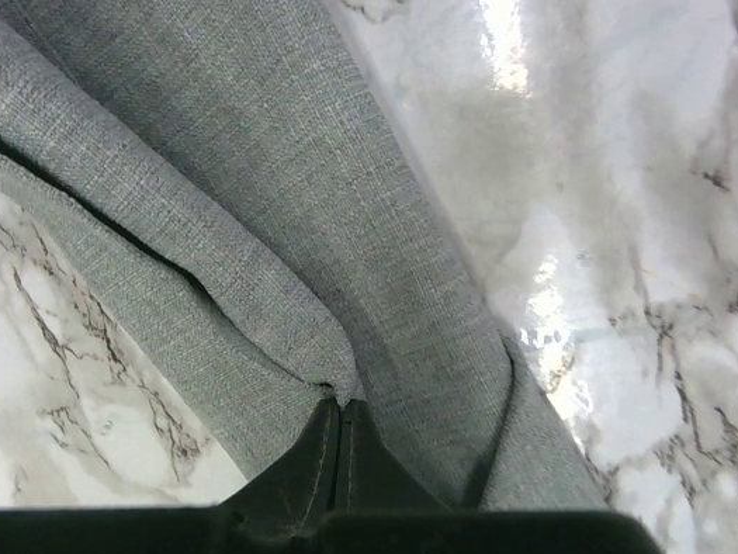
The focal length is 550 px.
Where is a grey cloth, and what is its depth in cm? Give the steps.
Position in the image: (200, 146)
Edges: (150, 358), (389, 132)
Apparent span = sqrt((389 - 150)**2 + (358 - 132)**2) = 329 px
Actual span ~ 9.1 cm
Depth = focal length * actual span / apparent span = 550 * 9.1 / 329 = 15.2 cm
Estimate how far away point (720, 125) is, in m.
0.137
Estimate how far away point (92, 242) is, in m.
0.141
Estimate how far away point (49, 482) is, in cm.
21.0
